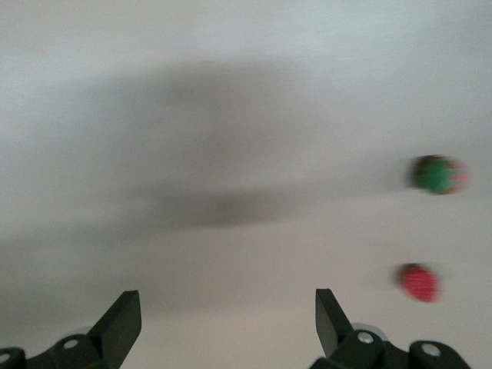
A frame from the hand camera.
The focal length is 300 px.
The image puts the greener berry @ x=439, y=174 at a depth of 234 mm.
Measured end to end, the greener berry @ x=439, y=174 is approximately 51 mm.
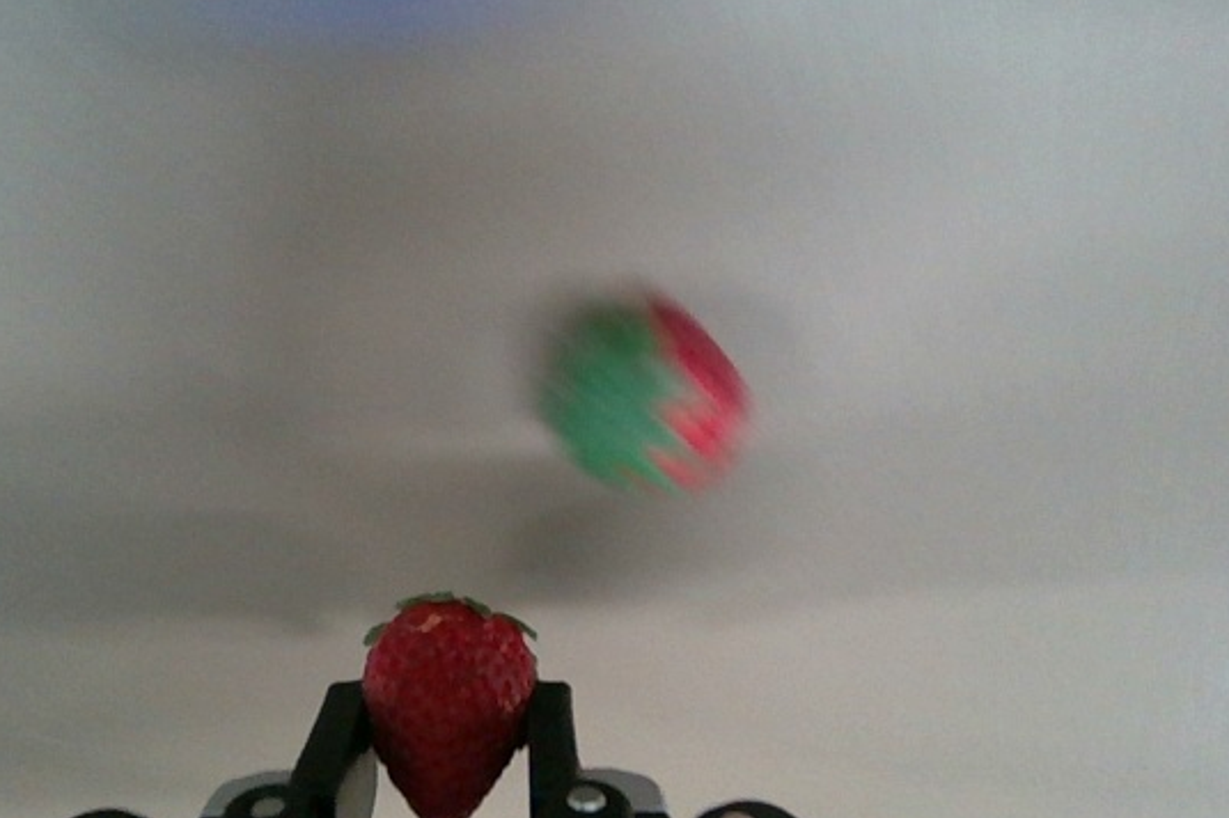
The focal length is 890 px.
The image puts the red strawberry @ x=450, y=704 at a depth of 138 mm.
